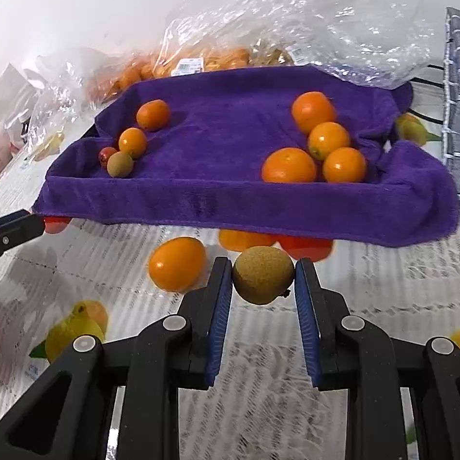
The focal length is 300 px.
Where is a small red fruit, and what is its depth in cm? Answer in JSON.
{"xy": [107, 154], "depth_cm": 28.0}
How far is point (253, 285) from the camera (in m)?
0.110
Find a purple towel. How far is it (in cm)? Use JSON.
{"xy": [247, 199], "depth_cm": 19.7}
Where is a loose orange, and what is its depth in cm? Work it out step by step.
Position in the image: (176, 264)
Edge pixels: (176, 237), (176, 291)
Apparent span = 291 − 237 = 54 px
Physical span ≈ 3.4 cm
Depth = focal length × physical span ÷ apparent span = 300 × 3.4 ÷ 54 = 18.9 cm
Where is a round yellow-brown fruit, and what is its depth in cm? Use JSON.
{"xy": [263, 275], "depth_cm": 11.1}
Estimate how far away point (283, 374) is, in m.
0.138
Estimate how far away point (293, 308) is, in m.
0.166
